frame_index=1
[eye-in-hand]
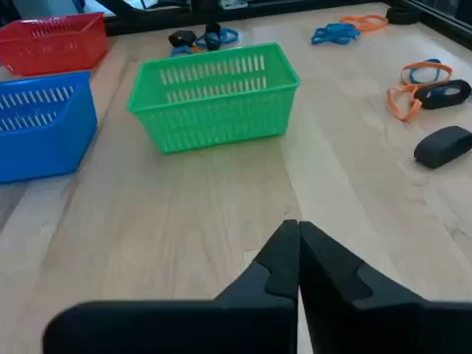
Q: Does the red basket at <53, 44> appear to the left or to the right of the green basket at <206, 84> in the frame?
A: left
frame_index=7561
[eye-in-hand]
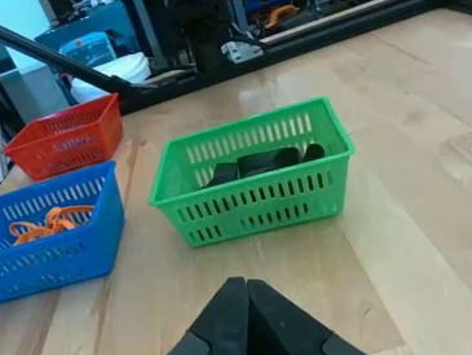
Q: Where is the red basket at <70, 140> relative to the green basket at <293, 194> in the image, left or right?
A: left
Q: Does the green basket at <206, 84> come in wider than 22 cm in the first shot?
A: nope
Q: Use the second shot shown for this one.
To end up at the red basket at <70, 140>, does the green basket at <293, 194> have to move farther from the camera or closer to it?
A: farther
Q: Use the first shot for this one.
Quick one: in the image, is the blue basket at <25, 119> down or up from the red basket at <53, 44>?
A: down
